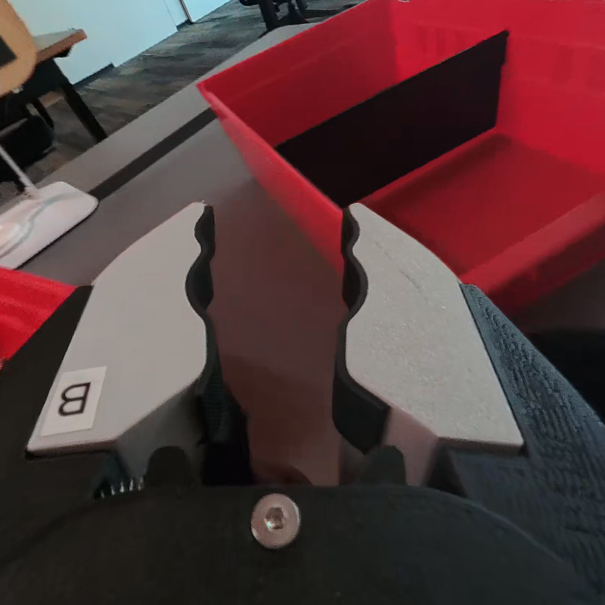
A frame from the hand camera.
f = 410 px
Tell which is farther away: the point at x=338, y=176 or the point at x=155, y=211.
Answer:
The point at x=155, y=211
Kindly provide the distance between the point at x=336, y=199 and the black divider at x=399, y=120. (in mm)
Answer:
72 millimeters
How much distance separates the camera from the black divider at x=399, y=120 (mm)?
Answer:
280 millimeters
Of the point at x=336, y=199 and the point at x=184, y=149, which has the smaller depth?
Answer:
The point at x=336, y=199
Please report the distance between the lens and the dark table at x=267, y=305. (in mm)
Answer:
291 millimeters
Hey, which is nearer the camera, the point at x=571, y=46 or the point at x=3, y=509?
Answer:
The point at x=3, y=509
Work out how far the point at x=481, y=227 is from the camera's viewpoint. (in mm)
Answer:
271 millimeters
